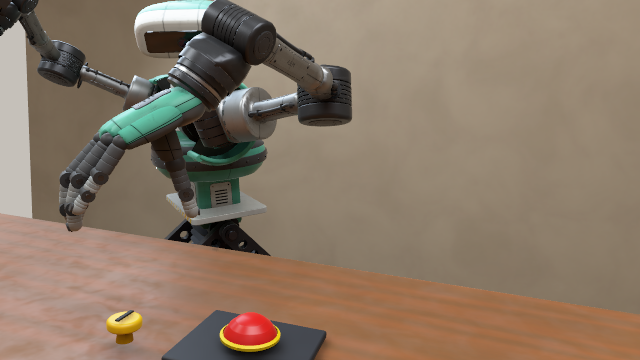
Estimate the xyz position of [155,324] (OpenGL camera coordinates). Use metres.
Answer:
(-0.203, -0.178, -0.595)

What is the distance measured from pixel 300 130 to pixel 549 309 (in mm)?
2053

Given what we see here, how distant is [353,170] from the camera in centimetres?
262.2

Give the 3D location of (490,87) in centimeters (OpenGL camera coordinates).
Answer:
(83.9, 45.5, -237.7)

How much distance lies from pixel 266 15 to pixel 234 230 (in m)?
1.762

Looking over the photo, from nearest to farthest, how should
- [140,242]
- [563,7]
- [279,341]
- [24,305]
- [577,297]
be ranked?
[279,341] < [24,305] < [140,242] < [563,7] < [577,297]

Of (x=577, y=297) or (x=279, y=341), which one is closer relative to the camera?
(x=279, y=341)

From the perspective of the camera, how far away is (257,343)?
0.520 m

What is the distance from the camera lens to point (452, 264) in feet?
8.388

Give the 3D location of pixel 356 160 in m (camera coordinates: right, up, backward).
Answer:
(0.197, 0.105, -2.609)

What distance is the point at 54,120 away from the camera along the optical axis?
121.73 inches

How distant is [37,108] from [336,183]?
202.3cm

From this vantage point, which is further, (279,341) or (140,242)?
(140,242)

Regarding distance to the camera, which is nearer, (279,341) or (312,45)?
(279,341)

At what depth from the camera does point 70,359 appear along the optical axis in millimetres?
509

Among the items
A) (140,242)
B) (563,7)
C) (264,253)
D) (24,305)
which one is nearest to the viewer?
(24,305)

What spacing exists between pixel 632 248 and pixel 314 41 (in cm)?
188.1

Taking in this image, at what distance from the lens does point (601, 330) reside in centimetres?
66.1

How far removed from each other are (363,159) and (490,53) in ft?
2.690

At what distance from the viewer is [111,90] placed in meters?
1.315

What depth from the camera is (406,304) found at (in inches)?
27.69

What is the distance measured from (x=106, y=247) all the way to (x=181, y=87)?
49.0 centimetres

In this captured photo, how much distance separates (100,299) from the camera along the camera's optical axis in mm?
653
